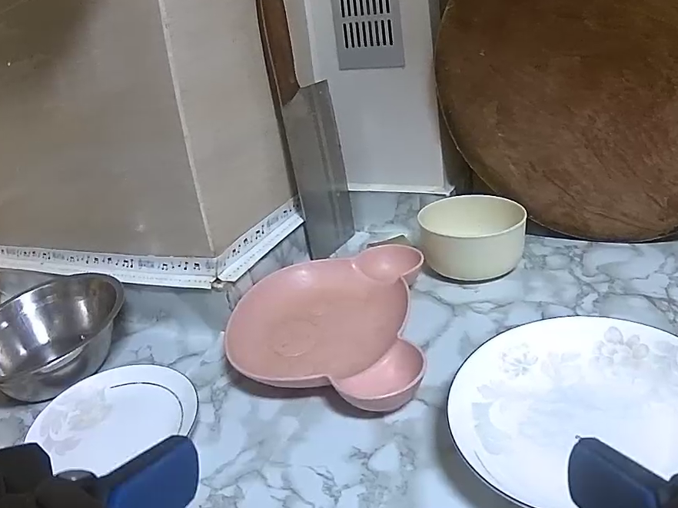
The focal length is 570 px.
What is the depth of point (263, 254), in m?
0.534
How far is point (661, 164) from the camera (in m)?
0.538
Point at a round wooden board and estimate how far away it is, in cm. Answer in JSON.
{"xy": [609, 70], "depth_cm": 50.0}
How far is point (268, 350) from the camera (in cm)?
48.0
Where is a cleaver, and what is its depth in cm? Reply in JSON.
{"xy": [314, 154], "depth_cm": 59.5}
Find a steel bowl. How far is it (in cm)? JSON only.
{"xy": [42, 327], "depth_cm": 52.2}
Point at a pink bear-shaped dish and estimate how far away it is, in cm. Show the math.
Position in the image: (321, 327)
Endpoints: (225, 333), (402, 328)
Span in pixels = √((402 - 225)² + (333 - 328)²) = 177 px
Real span ≈ 14.8 cm
Depth = focal length · real span / span in pixels = 570 · 14.8 / 177 = 47.7 cm
